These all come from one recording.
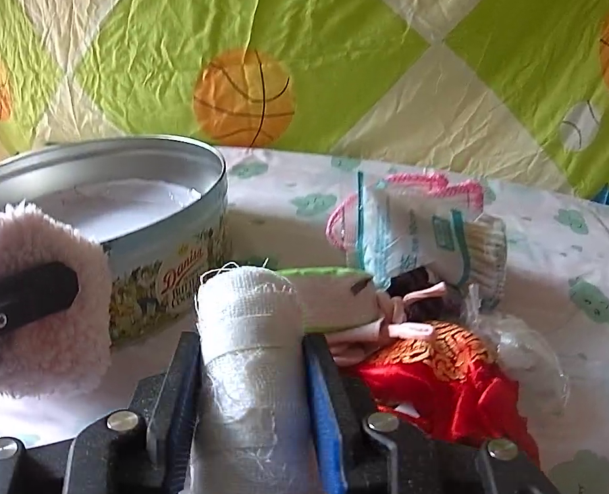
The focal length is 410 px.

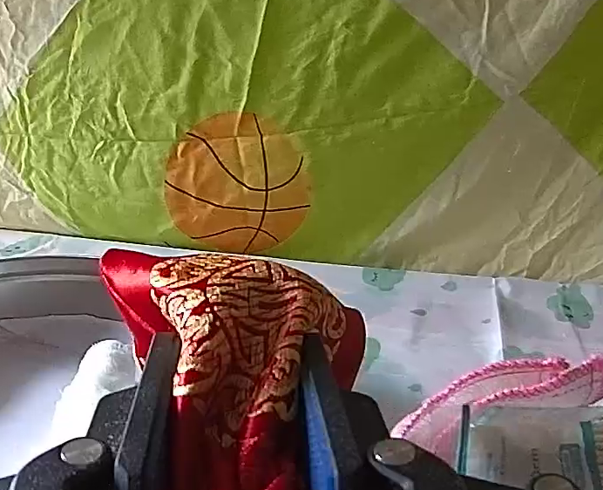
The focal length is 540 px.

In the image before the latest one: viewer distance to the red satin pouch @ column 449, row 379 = 5.2 in.
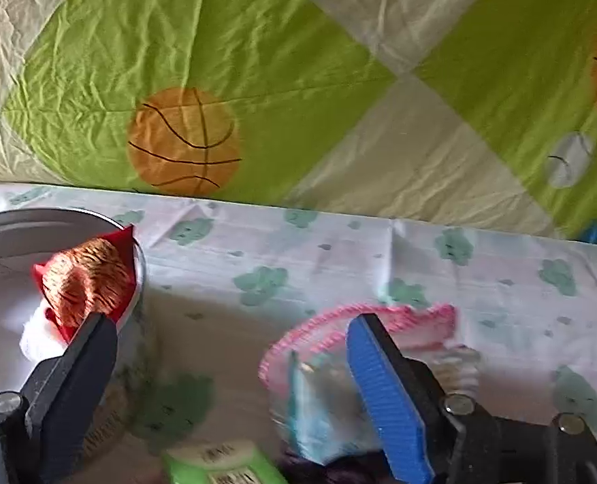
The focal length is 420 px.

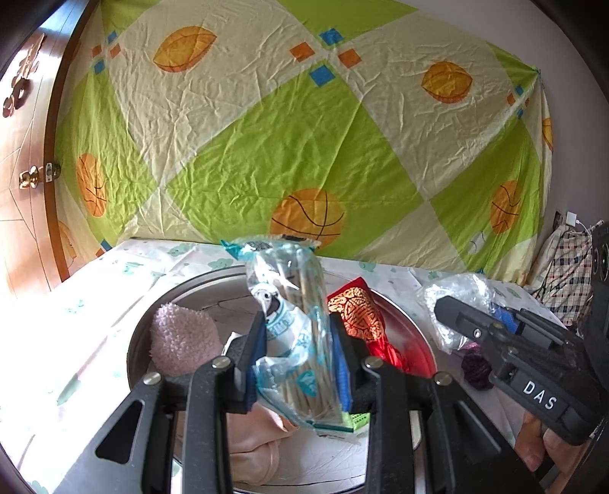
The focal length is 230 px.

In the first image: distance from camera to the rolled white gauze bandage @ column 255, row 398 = 3.6 in.
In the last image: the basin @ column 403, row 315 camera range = 8.7 in.
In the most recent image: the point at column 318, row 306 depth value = 4.2 in.
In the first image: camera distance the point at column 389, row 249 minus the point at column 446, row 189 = -1.9 in.
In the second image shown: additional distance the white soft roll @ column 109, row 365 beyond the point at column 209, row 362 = 6.8 in.
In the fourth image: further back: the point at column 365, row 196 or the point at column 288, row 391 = The point at column 365, row 196.
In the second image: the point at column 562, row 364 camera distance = 8.0 in.
